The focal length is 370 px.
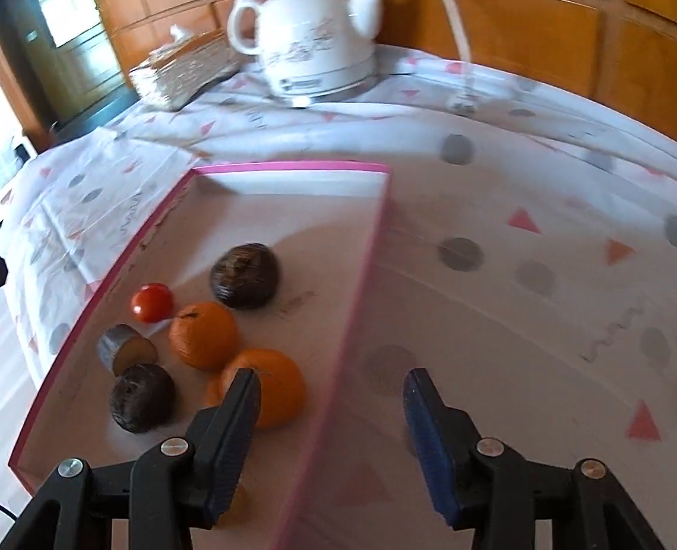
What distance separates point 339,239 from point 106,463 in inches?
8.60

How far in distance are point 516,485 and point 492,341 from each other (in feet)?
0.467

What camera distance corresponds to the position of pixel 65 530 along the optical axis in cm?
4.1

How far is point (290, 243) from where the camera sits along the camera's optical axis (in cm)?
26.2

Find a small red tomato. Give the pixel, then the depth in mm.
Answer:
(152, 303), 219 mm

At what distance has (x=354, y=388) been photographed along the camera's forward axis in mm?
187

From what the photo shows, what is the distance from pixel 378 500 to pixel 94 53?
4.601 meters

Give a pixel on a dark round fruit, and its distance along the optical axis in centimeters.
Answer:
[142, 397], 17.1 centimeters

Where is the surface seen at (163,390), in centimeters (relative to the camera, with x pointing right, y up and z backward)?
(-9.6, -6.4, -17.8)

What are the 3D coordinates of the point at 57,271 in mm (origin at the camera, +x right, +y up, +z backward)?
(-296, 5, -302)

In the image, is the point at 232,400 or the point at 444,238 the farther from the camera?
the point at 444,238

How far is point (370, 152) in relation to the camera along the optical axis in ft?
1.067

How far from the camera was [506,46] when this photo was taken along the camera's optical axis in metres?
0.351

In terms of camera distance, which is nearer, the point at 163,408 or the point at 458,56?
the point at 163,408

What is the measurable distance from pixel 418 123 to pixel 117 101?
2.637 ft

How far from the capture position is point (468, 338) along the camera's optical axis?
0.197 meters

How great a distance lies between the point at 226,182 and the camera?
1.020 feet

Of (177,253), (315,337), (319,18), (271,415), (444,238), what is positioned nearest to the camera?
(271,415)

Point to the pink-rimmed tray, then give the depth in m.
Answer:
(321, 261), 0.246 m

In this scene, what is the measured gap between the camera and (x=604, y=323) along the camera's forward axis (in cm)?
18.8
